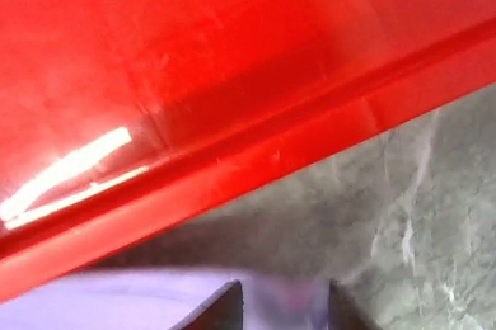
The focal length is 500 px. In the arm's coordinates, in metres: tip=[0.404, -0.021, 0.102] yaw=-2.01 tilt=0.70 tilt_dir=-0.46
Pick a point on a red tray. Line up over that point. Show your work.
Red tray: at (139, 85)
Where the gripper would land: (288, 238)
Error right in the picture ~ -0.066 m
Error up in the picture ~ 0.071 m
Picture right, in the arm's axes = (cos(yaw), sin(yaw)) = (cos(-2.01), sin(-2.01)) = (-0.425, -0.905)
Picture up, in the arm's axes = (-sin(yaw), cos(yaw)) = (0.905, -0.425)
Move = error right * picture right + error up * picture up = -0.066 * (-0.425, -0.905) + 0.071 * (0.905, -0.425) = (0.092, 0.030) m
New position = tip + move = (0.404, -0.021) + (0.092, 0.030) = (0.496, 0.009) m
Length of the move = sqrt(0.092**2 + 0.030**2) = 0.097 m
Already lined up (within 0.02 m)? 0.097 >= 0.02, so no
